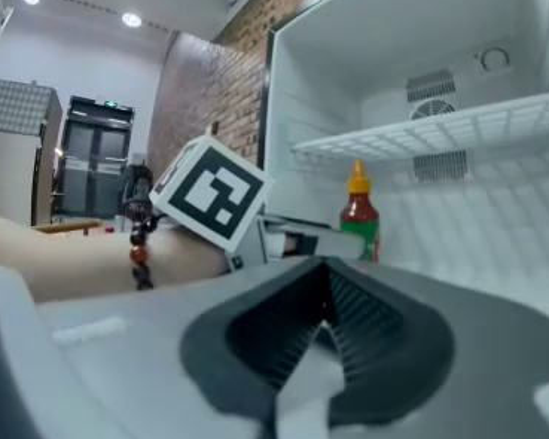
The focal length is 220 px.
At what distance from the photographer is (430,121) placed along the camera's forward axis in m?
0.17

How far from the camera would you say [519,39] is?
135 millimetres

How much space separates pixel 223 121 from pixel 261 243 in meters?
1.50

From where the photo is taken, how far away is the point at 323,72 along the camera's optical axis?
1.148ft

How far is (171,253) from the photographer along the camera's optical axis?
0.548ft

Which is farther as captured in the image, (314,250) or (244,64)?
(244,64)

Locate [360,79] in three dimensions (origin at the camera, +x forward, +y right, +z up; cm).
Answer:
(37.3, 17.1, 28.0)

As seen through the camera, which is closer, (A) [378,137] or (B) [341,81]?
(A) [378,137]

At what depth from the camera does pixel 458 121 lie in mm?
155

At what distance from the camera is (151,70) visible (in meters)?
4.70

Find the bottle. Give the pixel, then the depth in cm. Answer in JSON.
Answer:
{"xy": [359, 212], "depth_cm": 28.2}

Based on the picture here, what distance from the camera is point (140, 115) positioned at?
4.93 metres

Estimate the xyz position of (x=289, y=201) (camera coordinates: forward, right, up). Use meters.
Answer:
(0.336, 0.021, 0.026)

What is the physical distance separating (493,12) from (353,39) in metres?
0.23

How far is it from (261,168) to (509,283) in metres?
0.41

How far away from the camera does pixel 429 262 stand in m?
0.33

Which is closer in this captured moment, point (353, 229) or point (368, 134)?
point (368, 134)

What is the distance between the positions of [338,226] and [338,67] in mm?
304
